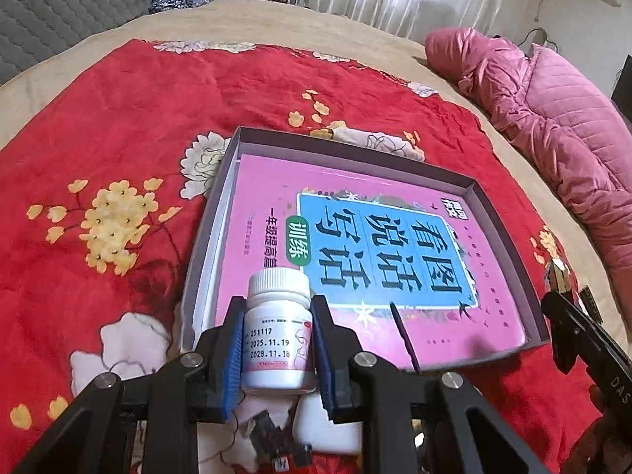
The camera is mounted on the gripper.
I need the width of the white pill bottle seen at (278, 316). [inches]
1.0 in

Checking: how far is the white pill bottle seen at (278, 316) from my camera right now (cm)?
9.6 cm

